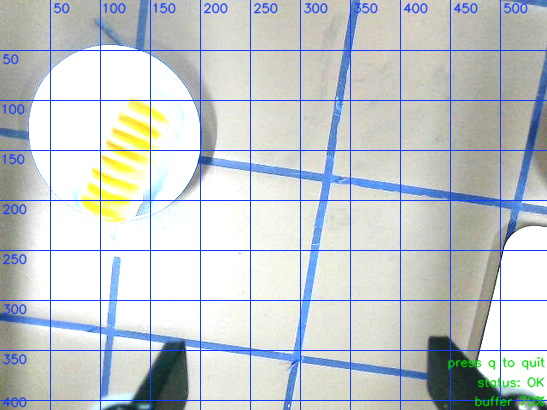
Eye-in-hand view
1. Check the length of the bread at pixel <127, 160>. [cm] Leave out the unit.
15.2
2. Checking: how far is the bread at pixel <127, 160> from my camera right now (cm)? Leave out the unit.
43.7
